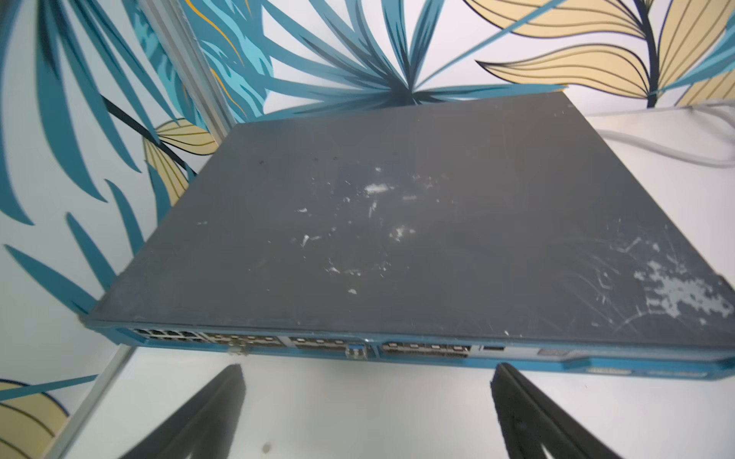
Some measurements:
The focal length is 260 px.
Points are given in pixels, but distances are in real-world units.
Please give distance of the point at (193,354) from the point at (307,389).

The segment joining the point at (193,354) and the point at (307,389) has a length of 10.5 centimetres.

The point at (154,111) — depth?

Measured from the camera, the point at (154,111) is 33.8 centimetres away.

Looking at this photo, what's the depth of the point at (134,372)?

Looking through the camera, the point at (134,372) is about 21.0 centimetres away.

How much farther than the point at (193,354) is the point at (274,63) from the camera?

The difference in camera distance, the point at (274,63) minus the point at (193,354), is 15.5 centimetres.

